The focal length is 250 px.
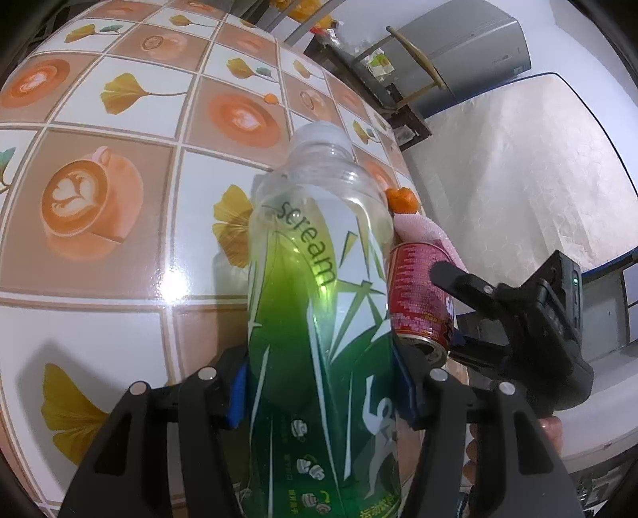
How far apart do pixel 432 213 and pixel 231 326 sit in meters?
1.646

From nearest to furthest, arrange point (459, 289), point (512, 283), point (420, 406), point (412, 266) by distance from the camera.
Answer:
point (420, 406) → point (459, 289) → point (412, 266) → point (512, 283)

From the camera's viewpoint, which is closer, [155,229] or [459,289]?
[155,229]

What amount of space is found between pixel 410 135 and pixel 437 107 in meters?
0.667

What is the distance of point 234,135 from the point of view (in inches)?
7.22

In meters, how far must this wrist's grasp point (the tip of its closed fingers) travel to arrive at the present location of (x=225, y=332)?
0.056

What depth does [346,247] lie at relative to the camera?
9.2 cm

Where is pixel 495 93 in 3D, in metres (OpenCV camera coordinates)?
(1.338, -1.337, 1.129)

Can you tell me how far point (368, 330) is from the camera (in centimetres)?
8.6

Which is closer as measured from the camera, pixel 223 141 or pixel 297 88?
pixel 223 141

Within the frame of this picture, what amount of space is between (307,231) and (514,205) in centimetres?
164.1

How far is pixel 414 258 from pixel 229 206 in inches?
6.04

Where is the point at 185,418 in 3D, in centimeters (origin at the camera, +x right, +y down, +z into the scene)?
(-4.1, 4.5, 5.6)

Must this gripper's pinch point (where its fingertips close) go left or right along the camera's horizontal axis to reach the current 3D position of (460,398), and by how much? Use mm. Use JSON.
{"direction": "right", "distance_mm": 48}

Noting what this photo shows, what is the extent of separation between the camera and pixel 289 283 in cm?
8.6

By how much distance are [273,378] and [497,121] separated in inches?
78.76

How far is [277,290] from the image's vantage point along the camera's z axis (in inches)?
3.42

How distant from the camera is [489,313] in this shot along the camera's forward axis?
151 millimetres

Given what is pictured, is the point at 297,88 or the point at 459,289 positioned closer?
the point at 459,289

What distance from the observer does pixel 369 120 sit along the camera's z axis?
1.403 feet

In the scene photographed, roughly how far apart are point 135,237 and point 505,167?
1800mm

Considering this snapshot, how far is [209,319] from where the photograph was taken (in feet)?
0.430

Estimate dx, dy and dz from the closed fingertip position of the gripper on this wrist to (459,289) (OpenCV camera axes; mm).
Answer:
(101, -20, 25)

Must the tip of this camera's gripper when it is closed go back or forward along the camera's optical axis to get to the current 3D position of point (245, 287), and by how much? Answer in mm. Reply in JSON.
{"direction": "forward", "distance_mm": 22}

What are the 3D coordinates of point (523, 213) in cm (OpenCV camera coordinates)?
(125.0, -33.6, 109.3)

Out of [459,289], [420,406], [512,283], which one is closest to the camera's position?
[420,406]

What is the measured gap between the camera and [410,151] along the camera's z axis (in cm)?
163.4
